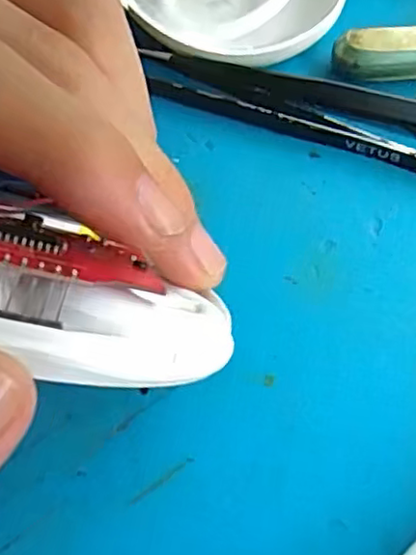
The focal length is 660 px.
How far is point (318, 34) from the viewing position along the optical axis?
0.553 feet

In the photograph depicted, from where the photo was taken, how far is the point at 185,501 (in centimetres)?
14.0

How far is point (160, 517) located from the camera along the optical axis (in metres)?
0.139

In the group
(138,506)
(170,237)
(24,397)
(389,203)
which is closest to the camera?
(24,397)

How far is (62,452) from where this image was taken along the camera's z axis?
144mm

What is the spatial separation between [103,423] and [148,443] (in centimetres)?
1.0

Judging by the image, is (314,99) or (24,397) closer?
(24,397)

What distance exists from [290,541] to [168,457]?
0.029 m

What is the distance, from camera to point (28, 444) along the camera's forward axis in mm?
144

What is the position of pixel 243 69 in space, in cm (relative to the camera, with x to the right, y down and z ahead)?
(0.9, -5.5, 16.7)

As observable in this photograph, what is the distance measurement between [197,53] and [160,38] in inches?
0.41

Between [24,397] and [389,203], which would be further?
[389,203]

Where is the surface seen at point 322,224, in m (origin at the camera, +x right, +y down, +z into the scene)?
(0.029, -0.013, 0.161)

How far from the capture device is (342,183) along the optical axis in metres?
0.165

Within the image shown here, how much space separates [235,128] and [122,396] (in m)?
0.074

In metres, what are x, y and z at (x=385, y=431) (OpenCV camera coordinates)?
(0.038, 0.032, 0.143)

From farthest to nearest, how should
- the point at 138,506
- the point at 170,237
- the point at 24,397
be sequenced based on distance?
1. the point at 138,506
2. the point at 170,237
3. the point at 24,397

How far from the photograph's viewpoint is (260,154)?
0.557 feet

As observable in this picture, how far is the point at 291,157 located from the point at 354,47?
3.4 centimetres

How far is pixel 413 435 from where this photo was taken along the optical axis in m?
0.142

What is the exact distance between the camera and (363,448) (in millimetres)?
143

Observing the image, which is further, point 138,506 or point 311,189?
point 311,189
